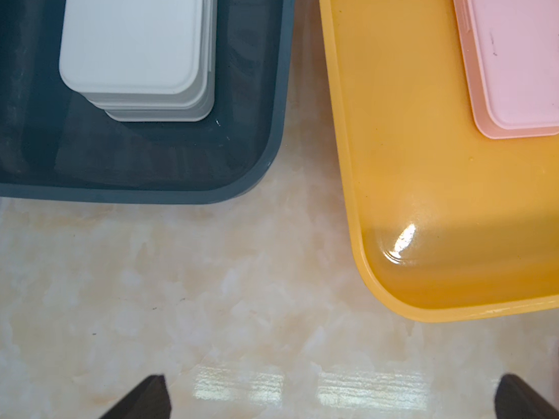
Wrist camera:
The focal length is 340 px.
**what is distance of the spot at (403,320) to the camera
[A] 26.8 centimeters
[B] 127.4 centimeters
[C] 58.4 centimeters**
[A] 26.8 centimeters

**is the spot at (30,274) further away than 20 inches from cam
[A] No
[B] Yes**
[A] No

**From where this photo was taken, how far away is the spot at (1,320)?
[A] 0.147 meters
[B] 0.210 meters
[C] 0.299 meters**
[C] 0.299 meters

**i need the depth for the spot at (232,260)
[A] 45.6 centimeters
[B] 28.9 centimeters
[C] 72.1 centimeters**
[B] 28.9 centimeters

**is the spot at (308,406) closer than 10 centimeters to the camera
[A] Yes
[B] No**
[B] No

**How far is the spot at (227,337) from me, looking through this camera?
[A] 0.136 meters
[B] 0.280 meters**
[B] 0.280 meters

